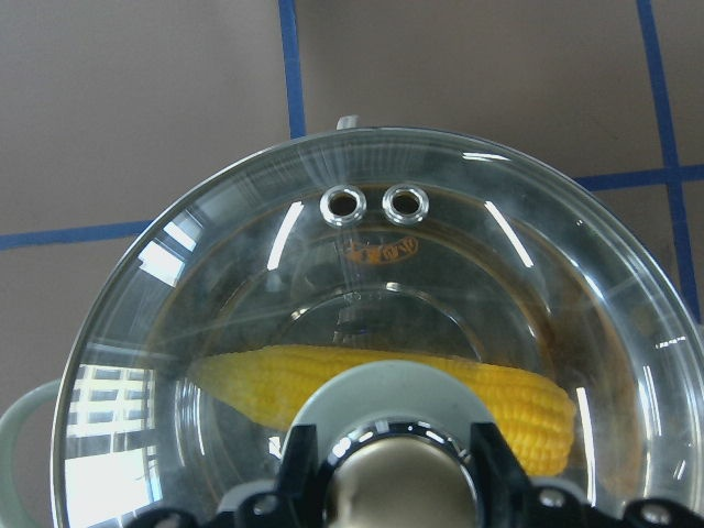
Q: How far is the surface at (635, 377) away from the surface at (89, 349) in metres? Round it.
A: 0.21 meters
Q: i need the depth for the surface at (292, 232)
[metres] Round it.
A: 0.23 meters
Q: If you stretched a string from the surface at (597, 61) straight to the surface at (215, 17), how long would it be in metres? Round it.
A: 0.26 meters
